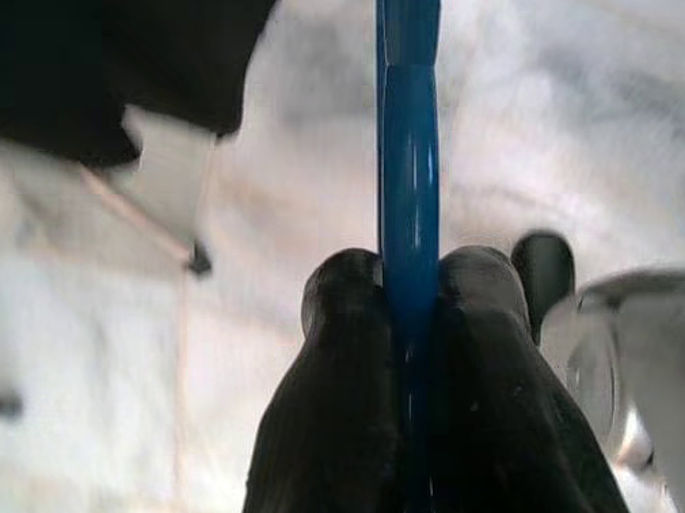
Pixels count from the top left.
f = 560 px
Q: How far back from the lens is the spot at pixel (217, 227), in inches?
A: 25.3in
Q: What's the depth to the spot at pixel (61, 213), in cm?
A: 68.2cm
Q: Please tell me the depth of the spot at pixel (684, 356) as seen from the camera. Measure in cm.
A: 20.6cm
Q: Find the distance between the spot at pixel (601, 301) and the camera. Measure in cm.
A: 28.9cm
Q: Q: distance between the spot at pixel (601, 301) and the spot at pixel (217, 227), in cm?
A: 45.5cm
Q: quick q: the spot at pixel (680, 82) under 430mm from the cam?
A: No
